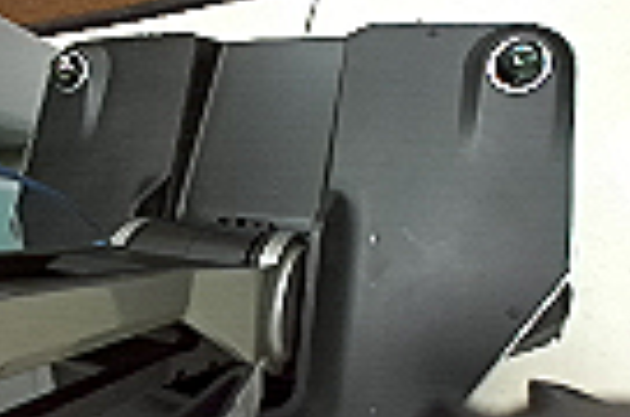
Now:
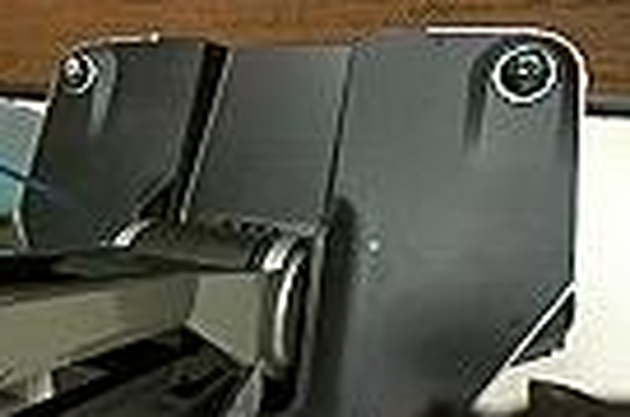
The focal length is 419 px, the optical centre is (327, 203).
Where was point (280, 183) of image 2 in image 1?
[274, 178]
